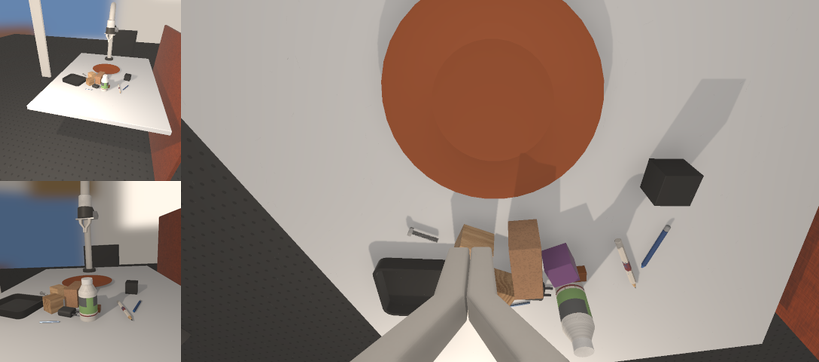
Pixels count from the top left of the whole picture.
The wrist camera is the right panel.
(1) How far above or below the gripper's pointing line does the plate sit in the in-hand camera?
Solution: In the end effector frame, the vertical misalignment between the approach axis and the plate is 1.4 cm up.
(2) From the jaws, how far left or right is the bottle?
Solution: Lining my fingers up with the bottle takes a sideways move of 13.3 cm right.
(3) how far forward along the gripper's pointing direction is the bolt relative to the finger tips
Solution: The axial distance from the jaws to the bolt is 25.4 cm.
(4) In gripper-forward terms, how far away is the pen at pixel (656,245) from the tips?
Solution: Along the gripper's pointing direction, the pen at pixel (656,245) lies ahead of the fingertips by 24.6 cm.
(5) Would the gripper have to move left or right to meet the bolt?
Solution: To center on the bolt, the arm must translate left.
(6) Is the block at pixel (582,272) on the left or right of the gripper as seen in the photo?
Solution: To grasp the block at pixel (582,272), the jaws have to slide right.
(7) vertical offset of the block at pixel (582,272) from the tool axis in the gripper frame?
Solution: In the end effector's frame, the block at pixel (582,272)'s up/down displacement from the approach line is 27.7 cm down.
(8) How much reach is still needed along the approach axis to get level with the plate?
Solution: Counting only the direction the gripper points, the plate is ahead of the jaw tips by 24.5 cm.
